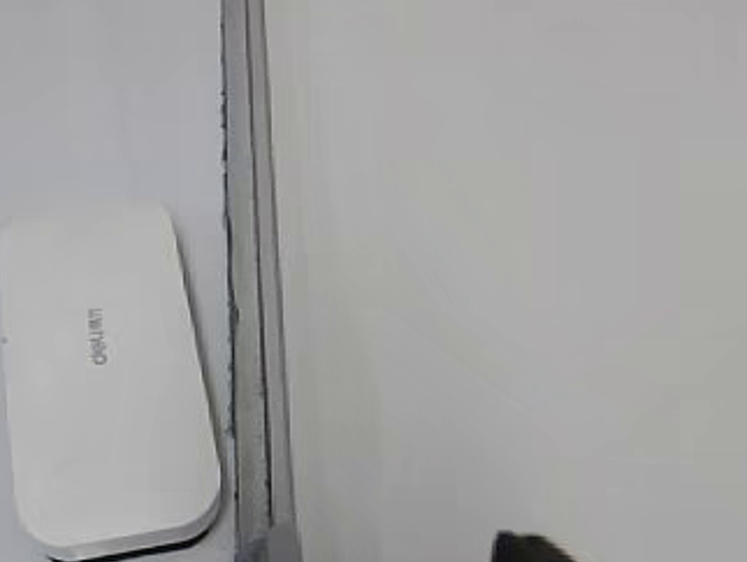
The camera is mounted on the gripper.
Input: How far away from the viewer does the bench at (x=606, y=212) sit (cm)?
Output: About 41.9 cm from the camera.
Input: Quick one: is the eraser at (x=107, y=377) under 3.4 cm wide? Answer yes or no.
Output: No.
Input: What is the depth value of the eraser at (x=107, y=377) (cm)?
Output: It's about 37.2 cm away.
